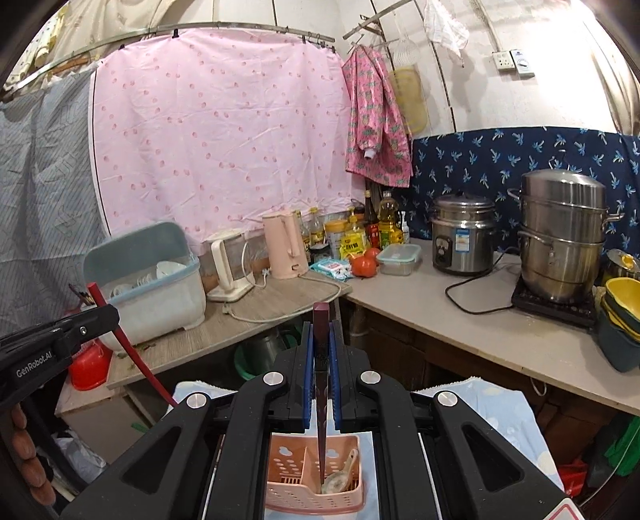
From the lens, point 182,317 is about 62 centimetres away.
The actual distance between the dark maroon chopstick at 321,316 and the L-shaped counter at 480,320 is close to 60 centimetres.
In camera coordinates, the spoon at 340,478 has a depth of 23 centimetres.
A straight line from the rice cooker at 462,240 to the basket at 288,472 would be 77 centimetres long.
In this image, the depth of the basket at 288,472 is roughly 27 centimetres.
